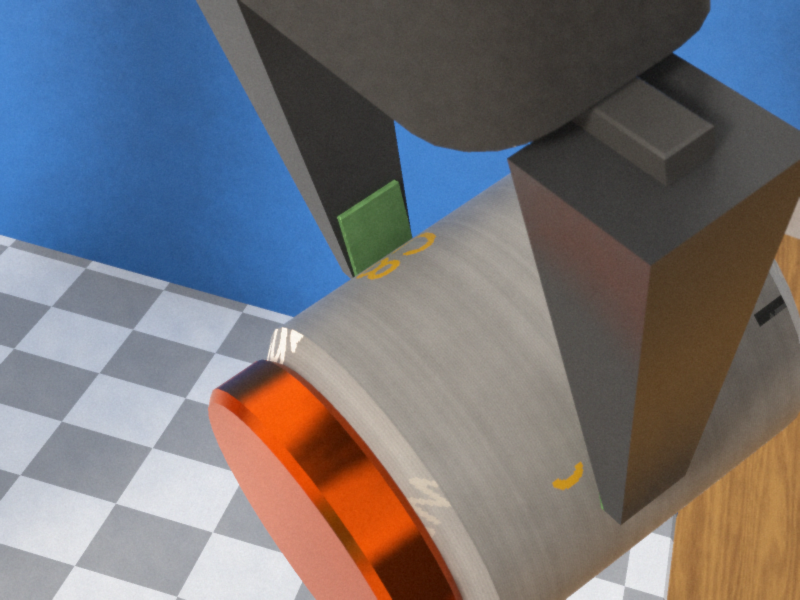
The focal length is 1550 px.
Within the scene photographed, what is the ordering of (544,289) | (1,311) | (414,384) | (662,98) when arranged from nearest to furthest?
(662,98), (544,289), (414,384), (1,311)

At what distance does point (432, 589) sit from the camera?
0.291m

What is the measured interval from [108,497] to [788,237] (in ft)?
8.202

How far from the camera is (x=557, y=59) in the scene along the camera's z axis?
0.207 metres

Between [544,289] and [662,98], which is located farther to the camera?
[544,289]

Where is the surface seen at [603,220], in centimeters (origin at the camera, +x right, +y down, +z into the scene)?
(2.8, -1.1, 21.2)

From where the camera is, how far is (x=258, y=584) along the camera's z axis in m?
0.656

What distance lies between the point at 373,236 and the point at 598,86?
0.436 feet

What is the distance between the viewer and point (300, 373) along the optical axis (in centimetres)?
30.6

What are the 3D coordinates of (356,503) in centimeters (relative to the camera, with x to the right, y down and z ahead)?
(-0.8, 3.8, 28.6)

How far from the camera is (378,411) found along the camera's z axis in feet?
0.952

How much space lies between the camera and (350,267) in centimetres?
34.6

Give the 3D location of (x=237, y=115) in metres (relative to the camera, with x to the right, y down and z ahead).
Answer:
(-0.084, -0.095, 0.796)

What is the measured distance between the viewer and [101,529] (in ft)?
2.191

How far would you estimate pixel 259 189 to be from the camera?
0.813 metres

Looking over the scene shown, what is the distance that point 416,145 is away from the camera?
0.782 meters

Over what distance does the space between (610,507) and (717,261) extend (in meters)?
0.084

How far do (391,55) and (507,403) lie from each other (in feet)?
0.329

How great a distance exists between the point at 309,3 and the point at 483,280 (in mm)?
94

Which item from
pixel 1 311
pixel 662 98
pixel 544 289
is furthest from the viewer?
pixel 1 311

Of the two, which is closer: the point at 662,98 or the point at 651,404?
the point at 662,98

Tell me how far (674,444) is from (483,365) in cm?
4.0

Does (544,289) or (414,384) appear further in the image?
(414,384)
